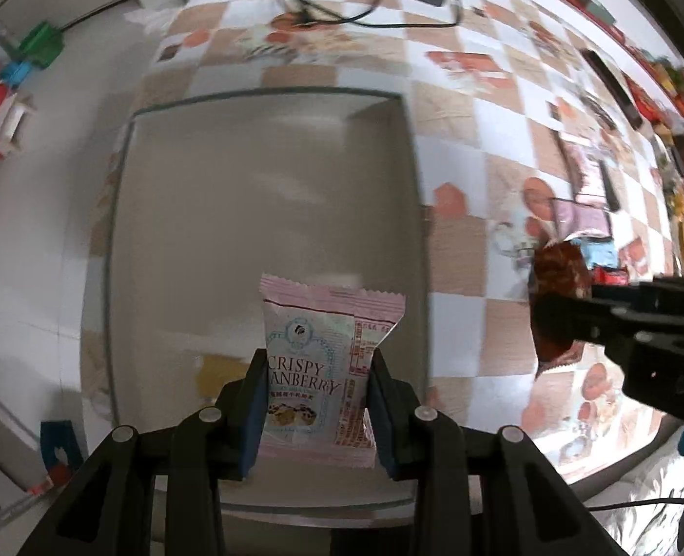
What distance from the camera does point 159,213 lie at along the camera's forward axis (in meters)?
0.182

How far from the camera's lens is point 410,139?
0.659 ft

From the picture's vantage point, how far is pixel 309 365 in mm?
105

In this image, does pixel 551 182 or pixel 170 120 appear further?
pixel 551 182

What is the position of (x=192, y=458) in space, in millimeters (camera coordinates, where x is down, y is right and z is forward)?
(44, -35, 56)

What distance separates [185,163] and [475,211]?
22.0cm

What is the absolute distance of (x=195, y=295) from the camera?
18.0cm

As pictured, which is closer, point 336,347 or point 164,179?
point 336,347

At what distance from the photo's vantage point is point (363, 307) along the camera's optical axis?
0.366 ft

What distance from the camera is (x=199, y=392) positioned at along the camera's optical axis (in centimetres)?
17.3

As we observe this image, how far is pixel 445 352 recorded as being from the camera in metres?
0.198

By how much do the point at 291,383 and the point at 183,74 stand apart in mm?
269

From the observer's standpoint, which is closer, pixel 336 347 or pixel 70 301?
pixel 336 347

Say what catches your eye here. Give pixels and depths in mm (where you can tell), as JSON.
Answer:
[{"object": "pink cranberry snack packet", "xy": [323, 340], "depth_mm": 106}, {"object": "grey tray", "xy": [274, 184], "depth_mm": 193}, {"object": "red packet", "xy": [557, 286]}]

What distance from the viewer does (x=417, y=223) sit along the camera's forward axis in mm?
204

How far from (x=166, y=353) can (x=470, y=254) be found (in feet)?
0.741

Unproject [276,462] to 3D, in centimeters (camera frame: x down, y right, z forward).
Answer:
(12.6, -4.2, 17.4)
